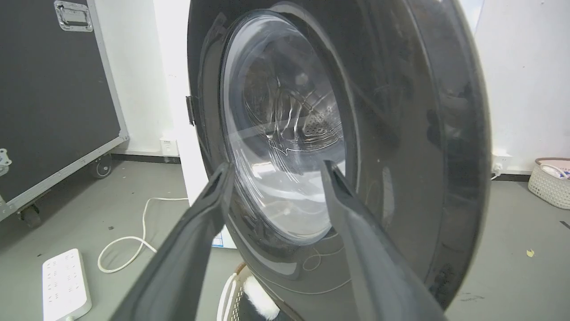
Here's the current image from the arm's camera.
Input: What distance separates the surface at [160, 86] from the camera, in m? Roughly is fine. Digits only.
Output: 1.03
Input: How far is the surface at [61, 262] from me, looking through this camera, in m? Roughly is fine. Digits only.
Output: 0.61
Input: I'd like to know which is nearer the camera: the surface at [490, 296] or the surface at [69, 241].
Output: surface at [490, 296]
Input: please estimate depth for the surface at [86, 216]
Measure in m. Roughly is fine. Digits only.
Output: 0.83
Input: how about the surface at [88, 298], is it farther than 0.3 m from the camera
(Y/N)
Output: Y.
Input: distance from camera to the surface at [481, 291], in m? Roughly is fine. Digits only.
Output: 0.58
